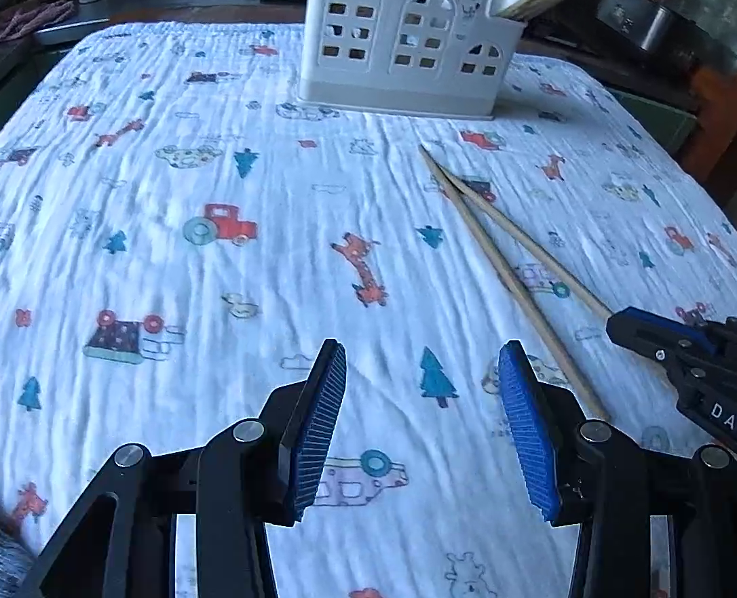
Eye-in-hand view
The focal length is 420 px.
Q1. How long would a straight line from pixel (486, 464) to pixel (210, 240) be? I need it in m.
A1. 0.191 meters.

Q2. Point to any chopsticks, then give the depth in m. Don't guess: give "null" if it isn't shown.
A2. (507, 268), 0.247 meters

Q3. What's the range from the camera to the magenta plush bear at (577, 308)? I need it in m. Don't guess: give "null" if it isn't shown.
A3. null

